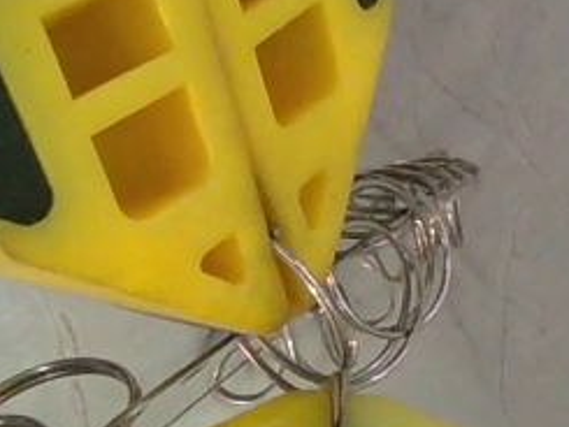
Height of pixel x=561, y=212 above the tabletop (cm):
0.0
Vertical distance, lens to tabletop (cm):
24.9
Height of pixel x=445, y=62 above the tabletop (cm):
0.0
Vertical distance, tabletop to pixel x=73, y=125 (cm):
17.9
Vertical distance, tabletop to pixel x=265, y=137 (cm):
16.7
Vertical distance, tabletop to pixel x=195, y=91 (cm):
17.4
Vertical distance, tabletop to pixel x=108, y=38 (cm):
17.5
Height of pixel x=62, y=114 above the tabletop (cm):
18.0
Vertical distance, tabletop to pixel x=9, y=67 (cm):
18.4
